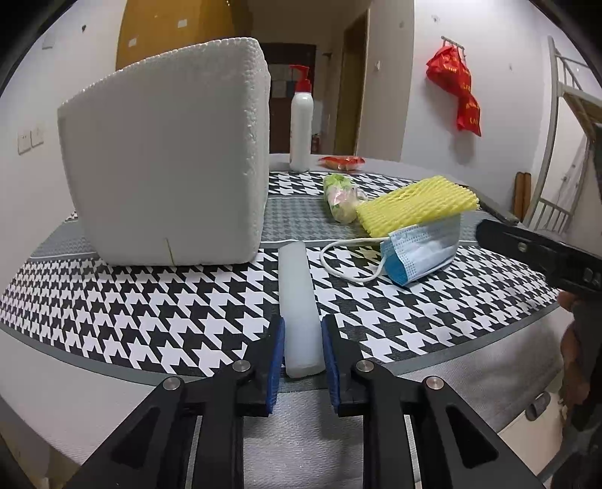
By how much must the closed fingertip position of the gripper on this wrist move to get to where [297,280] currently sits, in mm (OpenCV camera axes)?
(-4, -22, 24)

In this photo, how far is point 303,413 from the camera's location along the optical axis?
0.307 ft

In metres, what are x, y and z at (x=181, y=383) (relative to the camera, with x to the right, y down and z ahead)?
(-0.041, 0.042, 0.063)

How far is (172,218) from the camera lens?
14.5cm

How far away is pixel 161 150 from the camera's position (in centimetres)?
11.5

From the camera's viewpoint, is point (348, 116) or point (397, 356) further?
point (348, 116)

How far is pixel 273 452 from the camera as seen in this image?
76 mm

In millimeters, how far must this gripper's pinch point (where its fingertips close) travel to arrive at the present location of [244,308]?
41

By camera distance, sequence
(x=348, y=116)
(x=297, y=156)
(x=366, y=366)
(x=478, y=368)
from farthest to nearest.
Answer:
(x=348, y=116), (x=297, y=156), (x=478, y=368), (x=366, y=366)

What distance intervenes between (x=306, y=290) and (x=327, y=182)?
0.162m

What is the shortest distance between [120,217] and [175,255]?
5.7 centimetres

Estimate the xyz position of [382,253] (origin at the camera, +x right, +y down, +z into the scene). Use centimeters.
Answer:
(6.2, -0.6, 17.4)

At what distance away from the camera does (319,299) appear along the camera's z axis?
15.5 cm

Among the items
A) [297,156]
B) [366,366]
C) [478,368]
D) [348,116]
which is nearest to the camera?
[366,366]

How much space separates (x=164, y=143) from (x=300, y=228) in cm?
15.1

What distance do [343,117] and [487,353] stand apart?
2901 millimetres

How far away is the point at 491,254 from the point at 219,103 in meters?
0.316

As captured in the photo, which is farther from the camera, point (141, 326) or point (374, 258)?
point (374, 258)

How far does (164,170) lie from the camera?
0.123 metres

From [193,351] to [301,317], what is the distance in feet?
0.219

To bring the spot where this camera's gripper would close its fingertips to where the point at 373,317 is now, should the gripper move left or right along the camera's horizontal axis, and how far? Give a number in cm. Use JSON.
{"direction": "right", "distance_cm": 4.6}

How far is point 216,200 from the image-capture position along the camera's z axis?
0.142 meters

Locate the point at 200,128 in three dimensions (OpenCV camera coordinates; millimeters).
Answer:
(-60, -79, 111)

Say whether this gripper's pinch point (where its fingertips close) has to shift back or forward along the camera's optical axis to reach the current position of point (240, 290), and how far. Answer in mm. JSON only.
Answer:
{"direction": "forward", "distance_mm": 28}

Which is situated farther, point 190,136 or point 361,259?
point 361,259

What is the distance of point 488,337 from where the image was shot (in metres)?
0.124

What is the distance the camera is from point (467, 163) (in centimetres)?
126.9
